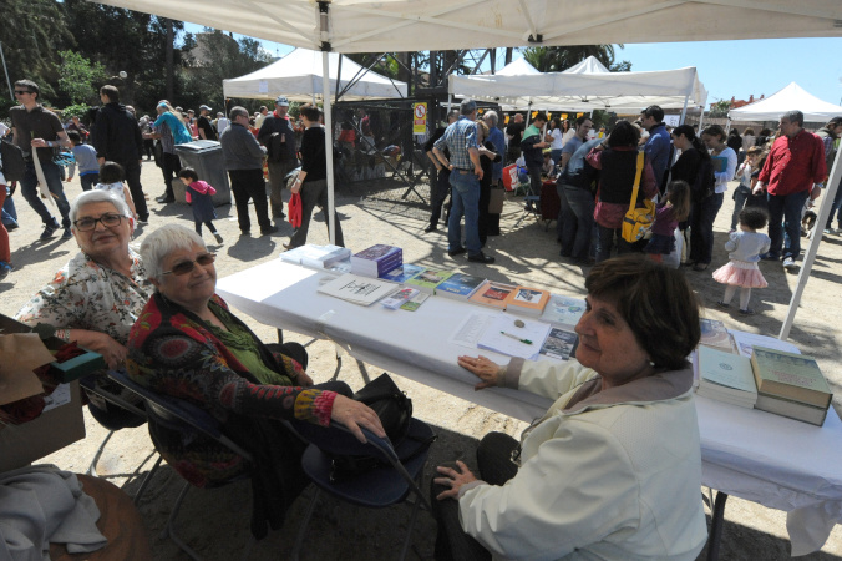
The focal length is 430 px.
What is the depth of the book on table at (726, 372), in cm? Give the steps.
Endpoints: (695, 369), (756, 386)
Actual size ≈ 23.9 cm
Size in the image = √((756 − 695)² + (386 − 369)²) = 63 px
Depth = focal length × actual size ÷ size in the image = 430 × 23.9 ÷ 63 = 163.1 cm
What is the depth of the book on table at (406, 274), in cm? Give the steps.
Endpoints: (380, 277), (426, 268)
Actual size ≈ 30.2 cm
Size in the image = √((426 − 380)² + (277 − 268)²) = 47 px
Depth = focal length × actual size ÷ size in the image = 430 × 30.2 ÷ 47 = 276.3 cm
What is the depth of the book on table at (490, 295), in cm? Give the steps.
Endpoints: (469, 301), (517, 286)
Actual size ≈ 29.1 cm
Size in the image = √((517 − 469)² + (301 − 286)²) = 50 px
Depth = focal length × actual size ÷ size in the image = 430 × 29.1 ÷ 50 = 250.3 cm
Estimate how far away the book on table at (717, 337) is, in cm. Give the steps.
Endpoints: (700, 340), (733, 340)
Actual size ≈ 15.3 cm
Size in the image = 733 − 700 = 33 px
Depth = focal length × actual size ÷ size in the image = 430 × 15.3 ÷ 33 = 199.4 cm
